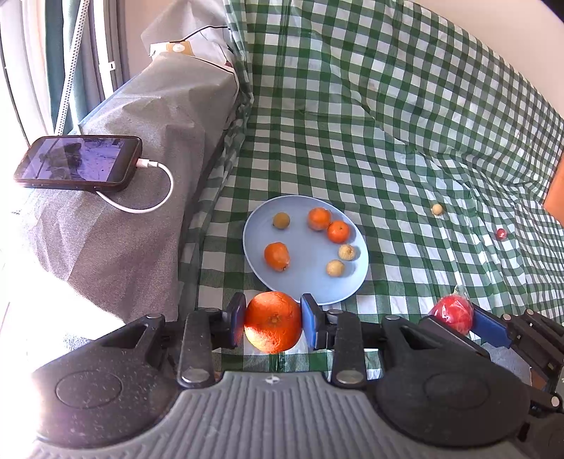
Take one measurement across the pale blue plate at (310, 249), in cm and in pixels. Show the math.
Physical size ≈ 19.4 cm
Edge pixels: (245, 222), (366, 275)
Apparent size = sqrt((366 - 245)^2 + (275 - 222)^2) = 132 px
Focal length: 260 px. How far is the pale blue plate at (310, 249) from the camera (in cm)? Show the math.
Depth = focal length * physical size / apparent size = 260 * 19.4 / 132 = 38.2 cm
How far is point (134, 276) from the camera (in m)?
0.225
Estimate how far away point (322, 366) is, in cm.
30.3
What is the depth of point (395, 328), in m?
0.082
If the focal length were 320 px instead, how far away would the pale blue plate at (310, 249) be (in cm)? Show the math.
Depth = focal length * physical size / apparent size = 320 * 19.4 / 132 = 47.0 cm
